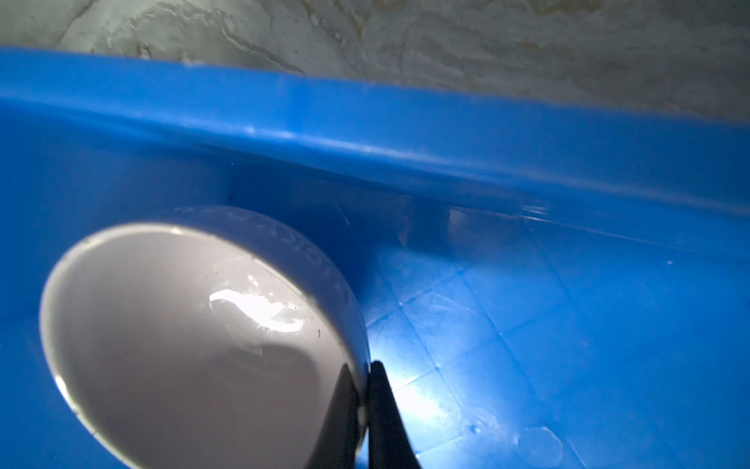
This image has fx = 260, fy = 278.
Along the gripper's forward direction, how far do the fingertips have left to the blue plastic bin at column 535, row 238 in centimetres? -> 4 centimeters
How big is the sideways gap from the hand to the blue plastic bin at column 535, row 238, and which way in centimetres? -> Right by 8 centimeters
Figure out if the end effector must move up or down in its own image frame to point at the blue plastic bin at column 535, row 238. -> Up
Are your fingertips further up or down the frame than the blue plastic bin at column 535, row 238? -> Down
